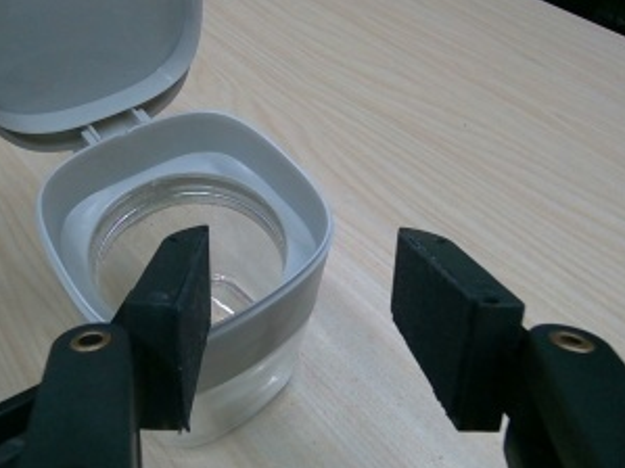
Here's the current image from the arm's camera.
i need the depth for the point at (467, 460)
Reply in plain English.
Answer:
From the lens, the point at (467, 460) is about 0.196 meters away.
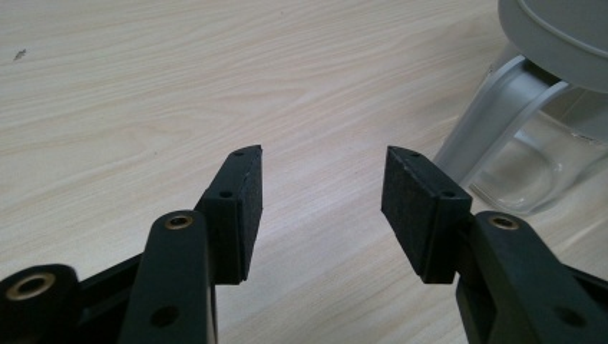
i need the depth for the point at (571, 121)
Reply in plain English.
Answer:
From the lens, the point at (571, 121) is about 0.137 meters away.
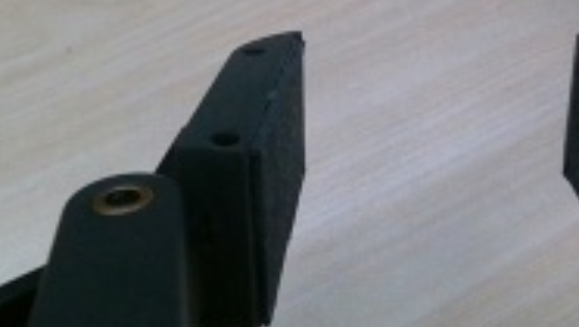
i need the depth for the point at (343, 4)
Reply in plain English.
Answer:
From the lens, the point at (343, 4) is about 0.214 meters away.
